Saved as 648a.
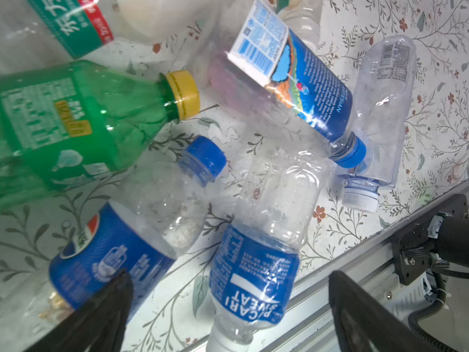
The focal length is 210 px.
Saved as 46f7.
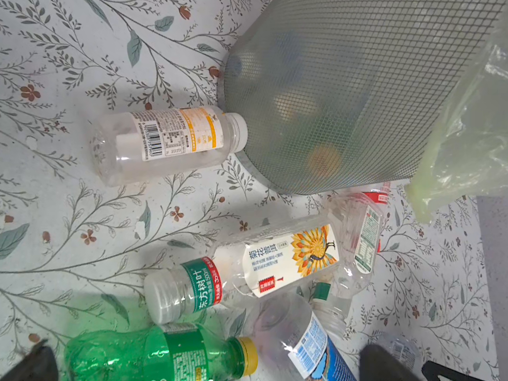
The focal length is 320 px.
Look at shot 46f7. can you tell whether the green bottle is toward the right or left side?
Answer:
Left
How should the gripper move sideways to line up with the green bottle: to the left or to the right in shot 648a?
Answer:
Left
